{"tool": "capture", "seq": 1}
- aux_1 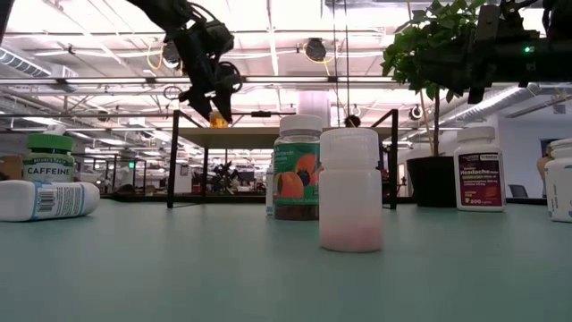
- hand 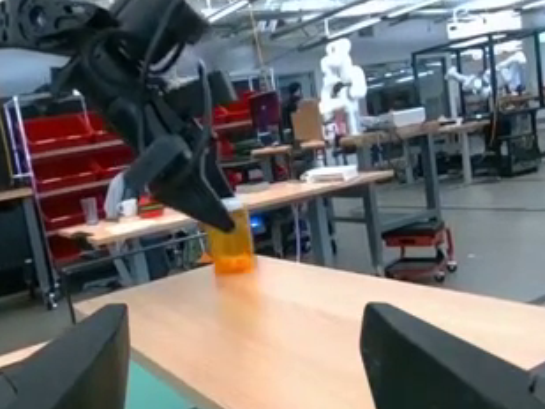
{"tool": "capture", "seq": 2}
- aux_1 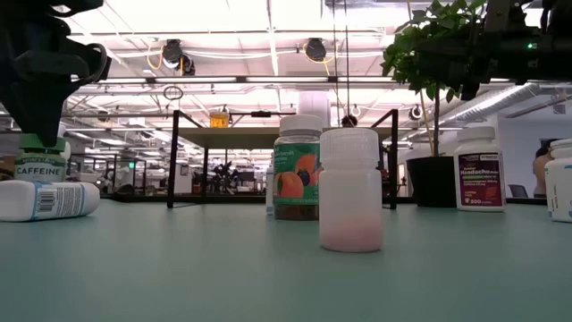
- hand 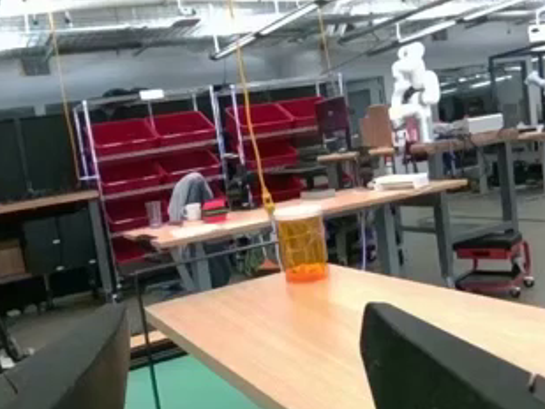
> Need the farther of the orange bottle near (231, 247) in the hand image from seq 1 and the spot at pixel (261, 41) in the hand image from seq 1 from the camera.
spot at pixel (261, 41) in the hand image from seq 1
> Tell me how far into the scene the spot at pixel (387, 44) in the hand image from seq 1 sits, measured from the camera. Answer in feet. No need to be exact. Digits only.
19
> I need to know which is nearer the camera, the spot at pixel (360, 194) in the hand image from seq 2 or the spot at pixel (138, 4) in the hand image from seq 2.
spot at pixel (360, 194) in the hand image from seq 2
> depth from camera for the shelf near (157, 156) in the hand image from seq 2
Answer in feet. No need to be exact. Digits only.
14
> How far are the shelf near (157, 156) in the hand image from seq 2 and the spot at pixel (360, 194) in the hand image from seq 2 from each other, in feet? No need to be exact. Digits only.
6
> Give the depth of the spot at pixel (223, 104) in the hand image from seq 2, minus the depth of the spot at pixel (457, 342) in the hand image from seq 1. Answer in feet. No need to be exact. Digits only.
16
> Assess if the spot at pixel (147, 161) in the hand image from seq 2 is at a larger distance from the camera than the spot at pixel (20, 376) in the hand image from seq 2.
Yes.
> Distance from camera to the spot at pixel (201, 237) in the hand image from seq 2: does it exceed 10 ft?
No.
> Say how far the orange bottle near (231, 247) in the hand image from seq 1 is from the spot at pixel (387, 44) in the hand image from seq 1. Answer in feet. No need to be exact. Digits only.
19
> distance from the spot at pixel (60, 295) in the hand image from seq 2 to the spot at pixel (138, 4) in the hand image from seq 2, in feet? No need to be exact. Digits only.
8
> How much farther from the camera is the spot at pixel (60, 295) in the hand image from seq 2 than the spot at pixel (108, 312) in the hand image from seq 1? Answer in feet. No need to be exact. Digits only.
13
